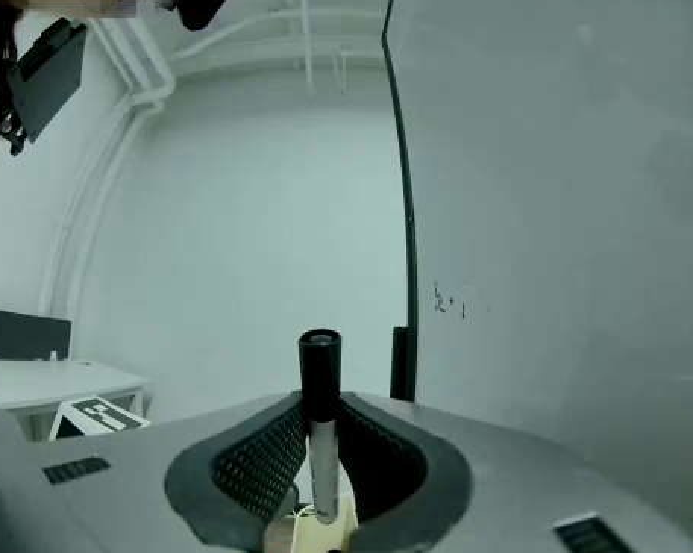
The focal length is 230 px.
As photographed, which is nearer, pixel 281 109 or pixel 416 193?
pixel 416 193

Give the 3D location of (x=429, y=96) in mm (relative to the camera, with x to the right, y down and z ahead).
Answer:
(90, -183, 196)

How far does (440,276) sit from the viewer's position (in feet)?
0.618

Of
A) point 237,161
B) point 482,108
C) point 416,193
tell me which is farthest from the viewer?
point 237,161

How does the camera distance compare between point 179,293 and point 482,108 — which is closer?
point 482,108

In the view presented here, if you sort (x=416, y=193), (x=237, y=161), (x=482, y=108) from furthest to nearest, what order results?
(x=237, y=161) → (x=416, y=193) → (x=482, y=108)

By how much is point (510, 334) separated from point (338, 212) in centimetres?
136.6

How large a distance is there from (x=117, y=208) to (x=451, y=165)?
2249 mm

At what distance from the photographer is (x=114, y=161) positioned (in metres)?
1.180

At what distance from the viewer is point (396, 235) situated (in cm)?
140.4

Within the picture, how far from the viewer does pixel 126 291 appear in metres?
1.173

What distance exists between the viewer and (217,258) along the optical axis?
127.9cm

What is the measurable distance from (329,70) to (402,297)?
83.39 inches

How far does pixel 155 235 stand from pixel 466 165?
1.809 metres

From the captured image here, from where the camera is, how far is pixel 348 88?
1655 mm

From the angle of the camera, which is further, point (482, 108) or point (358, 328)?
point (358, 328)

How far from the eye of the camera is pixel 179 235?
50.56 inches

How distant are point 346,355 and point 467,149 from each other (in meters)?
1.222

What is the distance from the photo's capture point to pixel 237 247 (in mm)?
1302

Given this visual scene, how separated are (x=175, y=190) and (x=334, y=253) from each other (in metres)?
1.270

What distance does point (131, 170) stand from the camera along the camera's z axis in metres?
1.347

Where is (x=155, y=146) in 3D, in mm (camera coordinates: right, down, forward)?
(-1607, -1137, 1413)

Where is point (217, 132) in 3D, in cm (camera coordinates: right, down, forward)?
(-99.5, -115.6, 147.0)
